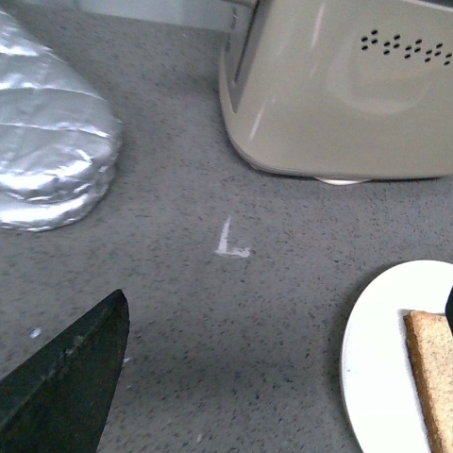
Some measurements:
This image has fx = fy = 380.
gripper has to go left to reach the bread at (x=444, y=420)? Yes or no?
No
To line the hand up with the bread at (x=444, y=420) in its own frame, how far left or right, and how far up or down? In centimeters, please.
You'd move 12 cm right and 17 cm down.
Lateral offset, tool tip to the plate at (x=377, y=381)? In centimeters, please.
My estimate is 8 cm right.
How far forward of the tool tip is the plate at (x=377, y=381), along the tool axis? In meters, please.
About 0.10 m along the axis.
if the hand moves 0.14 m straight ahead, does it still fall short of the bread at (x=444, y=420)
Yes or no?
No
